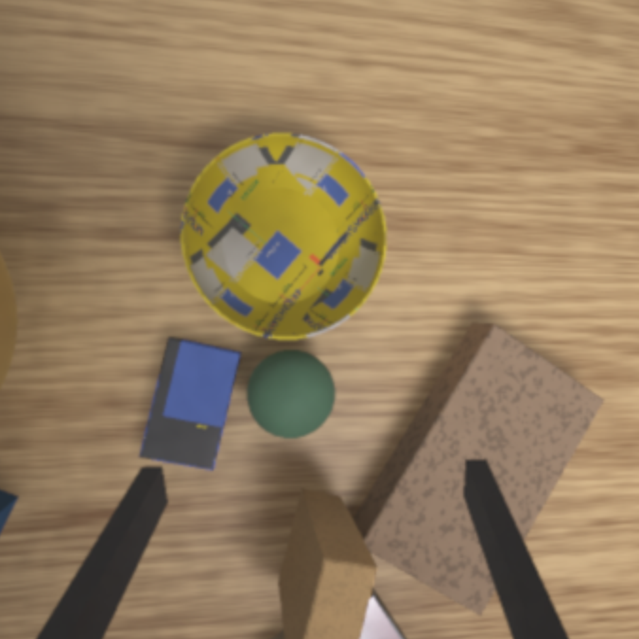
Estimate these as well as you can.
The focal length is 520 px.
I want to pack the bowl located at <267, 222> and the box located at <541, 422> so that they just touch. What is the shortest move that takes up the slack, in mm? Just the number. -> 60
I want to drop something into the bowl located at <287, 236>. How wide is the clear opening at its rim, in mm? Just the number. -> 85
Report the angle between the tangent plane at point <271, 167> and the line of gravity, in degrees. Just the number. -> 37
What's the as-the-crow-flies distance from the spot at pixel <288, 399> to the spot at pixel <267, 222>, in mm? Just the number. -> 88
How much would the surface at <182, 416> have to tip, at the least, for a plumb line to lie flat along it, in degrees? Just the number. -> 90
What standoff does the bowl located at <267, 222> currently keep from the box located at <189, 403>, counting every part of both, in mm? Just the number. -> 15
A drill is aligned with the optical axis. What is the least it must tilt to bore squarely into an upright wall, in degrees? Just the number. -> 82
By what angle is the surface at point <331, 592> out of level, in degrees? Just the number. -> 0
